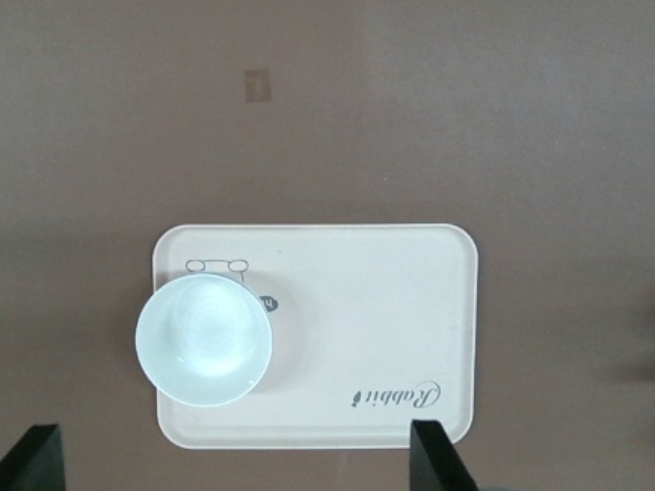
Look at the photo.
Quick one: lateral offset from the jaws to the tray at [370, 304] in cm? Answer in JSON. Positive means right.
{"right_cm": 10.0}

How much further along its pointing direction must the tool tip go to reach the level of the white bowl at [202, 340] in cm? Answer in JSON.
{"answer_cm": 38.0}

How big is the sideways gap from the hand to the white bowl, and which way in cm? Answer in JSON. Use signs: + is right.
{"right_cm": -6.0}

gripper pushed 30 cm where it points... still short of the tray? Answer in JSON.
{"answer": true}

